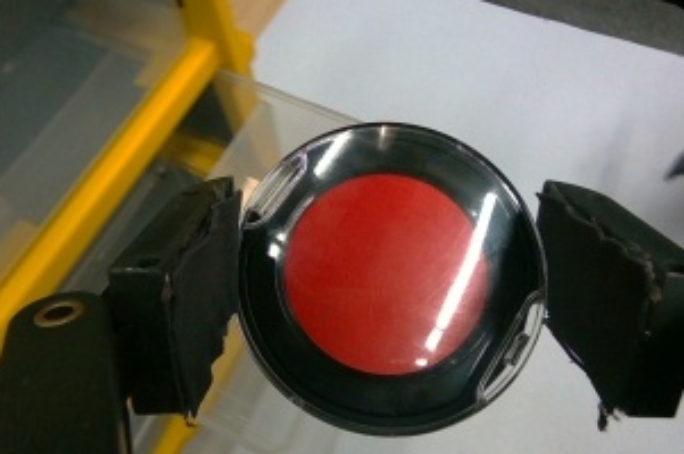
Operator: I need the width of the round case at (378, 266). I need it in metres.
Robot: 0.052
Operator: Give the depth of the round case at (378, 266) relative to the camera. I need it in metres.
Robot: 0.085
